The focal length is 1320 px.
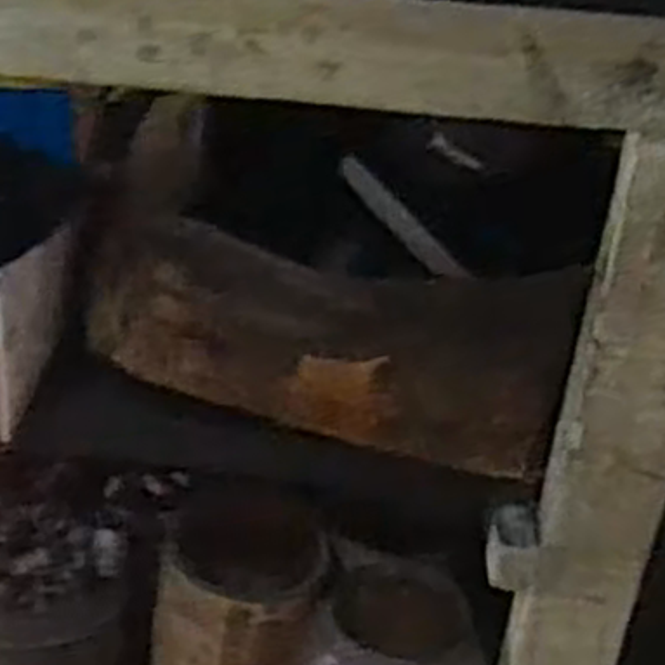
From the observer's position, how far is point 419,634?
3.296 feet

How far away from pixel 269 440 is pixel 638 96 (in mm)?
444

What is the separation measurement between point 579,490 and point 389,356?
0.143 m

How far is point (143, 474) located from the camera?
105.8 cm

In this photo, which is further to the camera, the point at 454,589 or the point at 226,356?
the point at 454,589

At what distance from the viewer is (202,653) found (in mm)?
1019

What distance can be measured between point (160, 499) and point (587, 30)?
542 millimetres

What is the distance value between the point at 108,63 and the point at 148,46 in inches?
1.07

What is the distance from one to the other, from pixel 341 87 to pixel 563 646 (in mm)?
414

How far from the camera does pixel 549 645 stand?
2.940 ft

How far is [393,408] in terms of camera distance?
0.858 m

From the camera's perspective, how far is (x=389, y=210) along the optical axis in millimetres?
915

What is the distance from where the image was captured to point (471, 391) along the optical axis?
841 millimetres

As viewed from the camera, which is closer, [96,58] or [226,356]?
[96,58]

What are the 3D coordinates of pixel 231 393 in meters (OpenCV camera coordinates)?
(-0.070, 0.042, 0.906)

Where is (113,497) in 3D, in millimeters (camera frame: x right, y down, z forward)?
(-177, 134, 1051)

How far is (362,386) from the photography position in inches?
32.98

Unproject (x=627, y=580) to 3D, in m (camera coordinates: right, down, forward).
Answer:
(0.189, 0.160, 0.870)

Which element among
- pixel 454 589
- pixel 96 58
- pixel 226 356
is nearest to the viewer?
pixel 96 58

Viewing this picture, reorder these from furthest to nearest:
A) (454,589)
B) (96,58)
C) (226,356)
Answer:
(454,589)
(226,356)
(96,58)

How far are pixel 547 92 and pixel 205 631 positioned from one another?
0.507 meters

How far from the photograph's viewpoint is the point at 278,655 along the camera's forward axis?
992 mm
